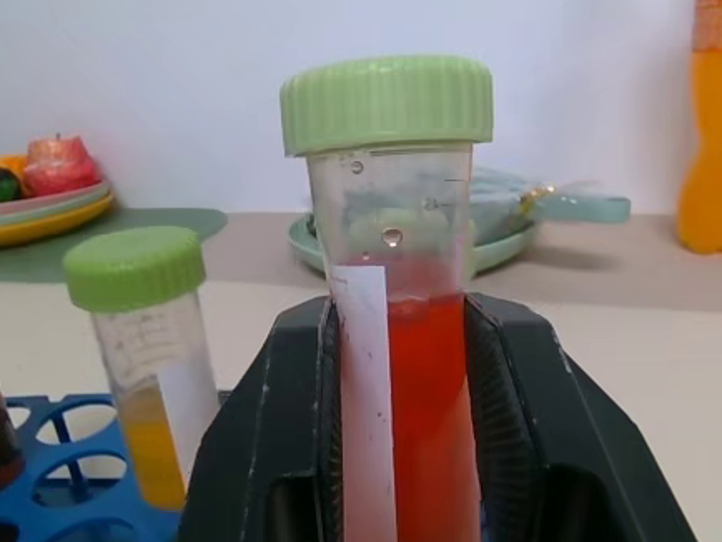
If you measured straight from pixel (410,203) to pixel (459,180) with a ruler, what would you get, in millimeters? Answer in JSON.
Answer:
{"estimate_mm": 10}
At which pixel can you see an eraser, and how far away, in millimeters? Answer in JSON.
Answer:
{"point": null, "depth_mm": null}
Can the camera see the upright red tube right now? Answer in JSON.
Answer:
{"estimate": true}
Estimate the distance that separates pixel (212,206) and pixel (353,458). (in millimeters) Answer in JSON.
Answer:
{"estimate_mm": 627}
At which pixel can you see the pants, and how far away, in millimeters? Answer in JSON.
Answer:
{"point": null, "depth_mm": null}
